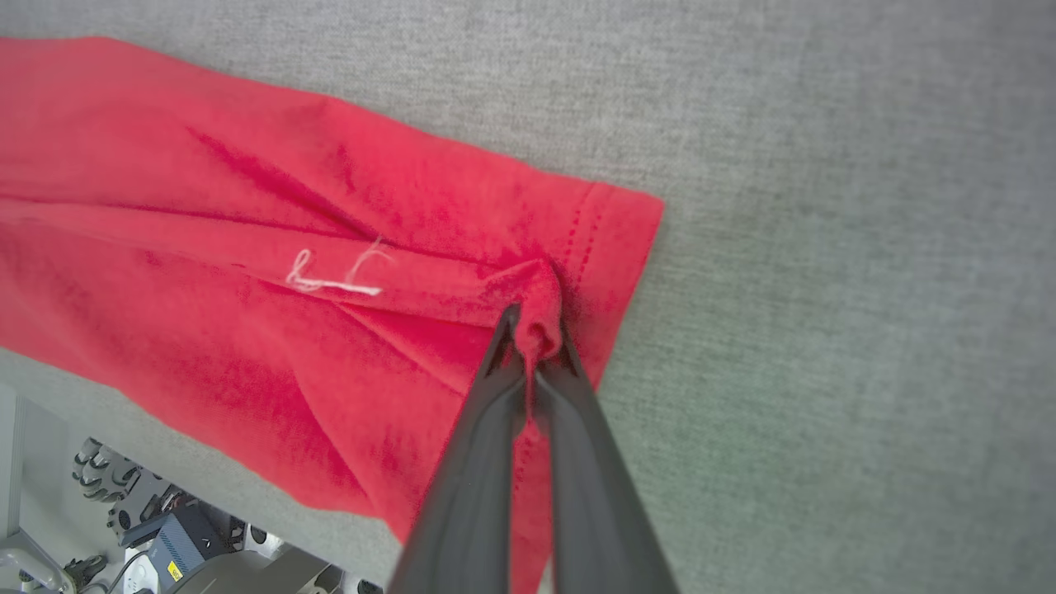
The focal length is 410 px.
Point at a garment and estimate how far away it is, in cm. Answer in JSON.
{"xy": [247, 272], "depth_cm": 12.2}
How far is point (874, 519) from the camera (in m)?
0.096
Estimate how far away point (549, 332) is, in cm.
8.8
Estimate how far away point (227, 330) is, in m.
0.136
